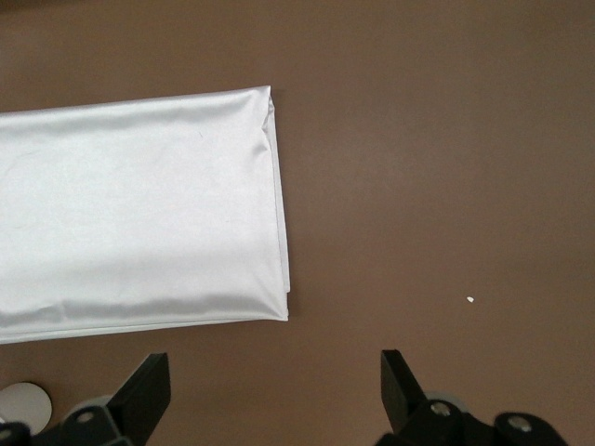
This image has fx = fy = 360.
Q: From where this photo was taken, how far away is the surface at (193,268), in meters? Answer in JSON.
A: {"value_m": 0.546}
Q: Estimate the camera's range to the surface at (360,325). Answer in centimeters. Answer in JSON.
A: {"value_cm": 55.8}
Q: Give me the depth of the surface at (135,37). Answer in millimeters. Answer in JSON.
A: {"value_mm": 537}
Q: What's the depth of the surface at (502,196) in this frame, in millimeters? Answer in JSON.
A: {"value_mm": 543}
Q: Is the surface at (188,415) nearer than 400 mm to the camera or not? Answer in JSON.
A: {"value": false}
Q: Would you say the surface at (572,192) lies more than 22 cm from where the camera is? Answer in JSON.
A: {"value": true}
